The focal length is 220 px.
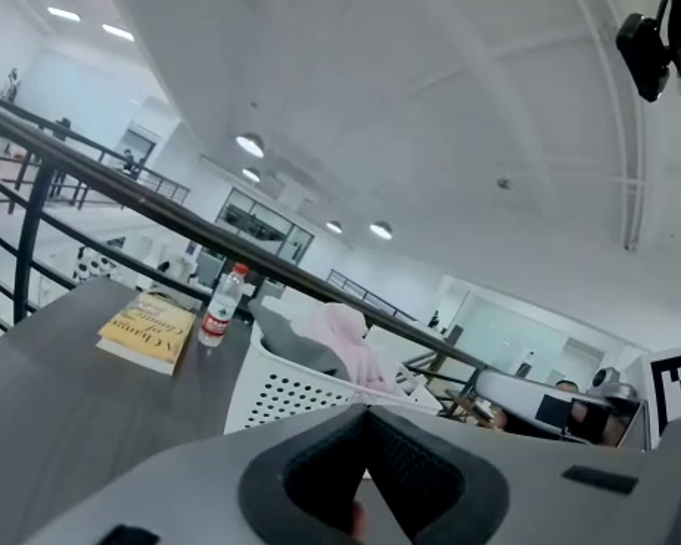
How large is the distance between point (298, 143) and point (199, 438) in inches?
217.25

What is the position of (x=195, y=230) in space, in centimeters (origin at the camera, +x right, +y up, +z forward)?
(-45.6, 13.8, 64.9)

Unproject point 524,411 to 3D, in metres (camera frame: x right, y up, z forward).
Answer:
(0.127, -0.096, 0.107)

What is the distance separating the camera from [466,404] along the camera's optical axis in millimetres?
1235

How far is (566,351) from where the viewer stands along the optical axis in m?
3.105

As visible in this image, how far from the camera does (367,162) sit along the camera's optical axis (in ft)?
14.404

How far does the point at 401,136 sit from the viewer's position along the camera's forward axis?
3346 millimetres

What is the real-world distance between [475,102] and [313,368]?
3358mm

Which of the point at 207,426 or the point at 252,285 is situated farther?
the point at 252,285

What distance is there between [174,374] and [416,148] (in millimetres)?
4113

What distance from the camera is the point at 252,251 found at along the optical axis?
73.8 centimetres

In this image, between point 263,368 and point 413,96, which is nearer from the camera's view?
point 263,368

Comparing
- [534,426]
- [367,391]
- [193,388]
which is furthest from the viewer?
[193,388]

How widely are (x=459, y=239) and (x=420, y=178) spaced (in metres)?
1.433

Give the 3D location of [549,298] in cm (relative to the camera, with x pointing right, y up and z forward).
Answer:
(319.1, -32.7, 257.9)

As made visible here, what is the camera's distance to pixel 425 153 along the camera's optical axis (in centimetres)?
338.1

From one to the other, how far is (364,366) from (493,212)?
4366 millimetres

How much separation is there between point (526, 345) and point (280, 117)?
6981 mm

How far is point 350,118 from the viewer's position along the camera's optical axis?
3512 millimetres

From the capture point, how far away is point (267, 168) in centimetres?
583.6

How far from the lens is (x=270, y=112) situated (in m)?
4.005

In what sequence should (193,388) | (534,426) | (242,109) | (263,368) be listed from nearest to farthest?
(534,426), (263,368), (193,388), (242,109)

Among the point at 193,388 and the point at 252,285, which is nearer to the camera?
the point at 193,388
